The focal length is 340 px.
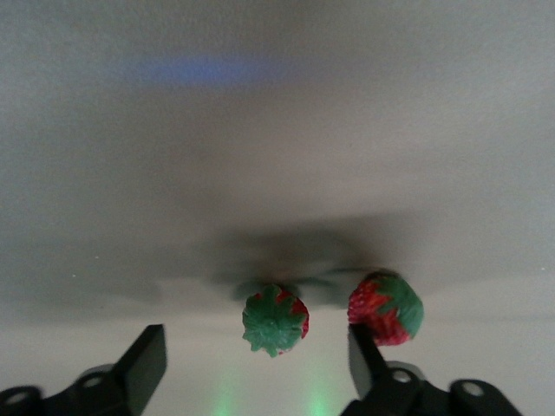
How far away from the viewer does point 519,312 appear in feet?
0.586

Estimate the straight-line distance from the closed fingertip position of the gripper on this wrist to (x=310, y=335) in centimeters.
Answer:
4.8

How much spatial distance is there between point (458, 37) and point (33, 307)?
22.8cm

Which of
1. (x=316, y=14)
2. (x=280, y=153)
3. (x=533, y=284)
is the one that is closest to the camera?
(x=316, y=14)

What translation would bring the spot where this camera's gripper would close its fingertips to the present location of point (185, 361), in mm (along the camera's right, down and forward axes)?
(-53, 44, 63)

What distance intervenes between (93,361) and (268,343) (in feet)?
0.495

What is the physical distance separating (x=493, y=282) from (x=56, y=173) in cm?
19.4

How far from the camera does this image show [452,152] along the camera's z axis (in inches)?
4.37

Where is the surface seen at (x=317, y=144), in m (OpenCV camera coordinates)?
(0.012, -0.021, 0.110)

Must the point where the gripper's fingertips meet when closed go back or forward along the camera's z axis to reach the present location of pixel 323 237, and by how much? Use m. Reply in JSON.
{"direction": "back", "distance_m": 0.023}

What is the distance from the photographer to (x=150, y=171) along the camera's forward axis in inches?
4.66

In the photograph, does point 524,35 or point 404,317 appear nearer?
point 524,35

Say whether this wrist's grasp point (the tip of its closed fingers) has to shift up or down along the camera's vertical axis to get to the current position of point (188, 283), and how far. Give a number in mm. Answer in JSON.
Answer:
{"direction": "up", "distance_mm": 23}

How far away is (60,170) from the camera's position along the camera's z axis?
119 mm

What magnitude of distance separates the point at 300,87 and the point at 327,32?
1.6cm

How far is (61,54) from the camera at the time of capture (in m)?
0.092

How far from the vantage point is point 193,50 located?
0.091m

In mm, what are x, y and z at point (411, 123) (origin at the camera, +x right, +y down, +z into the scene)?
(41, -27, 104)

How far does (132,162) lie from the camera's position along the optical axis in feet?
0.381

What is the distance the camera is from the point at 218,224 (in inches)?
5.35

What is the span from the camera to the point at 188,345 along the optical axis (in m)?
0.210

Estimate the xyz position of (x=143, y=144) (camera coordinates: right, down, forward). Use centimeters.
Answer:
(-4.5, -2.2, 11.1)

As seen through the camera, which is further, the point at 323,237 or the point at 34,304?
the point at 34,304

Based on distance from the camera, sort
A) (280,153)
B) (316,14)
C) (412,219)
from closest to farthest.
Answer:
(316,14), (280,153), (412,219)

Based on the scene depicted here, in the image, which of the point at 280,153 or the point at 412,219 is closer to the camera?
the point at 280,153

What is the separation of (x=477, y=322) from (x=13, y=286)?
0.814 ft
